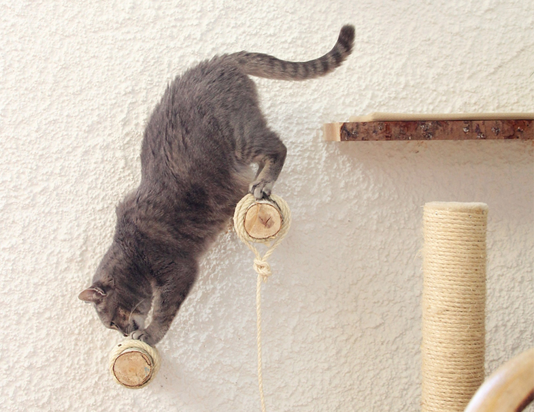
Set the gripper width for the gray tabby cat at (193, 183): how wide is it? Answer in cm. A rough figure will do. 18
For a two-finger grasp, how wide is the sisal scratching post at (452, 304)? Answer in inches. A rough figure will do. 4
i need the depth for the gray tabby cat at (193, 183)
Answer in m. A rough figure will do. 1.07
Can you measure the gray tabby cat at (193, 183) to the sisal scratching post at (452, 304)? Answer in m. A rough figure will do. 0.45
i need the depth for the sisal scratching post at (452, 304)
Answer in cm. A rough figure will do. 95
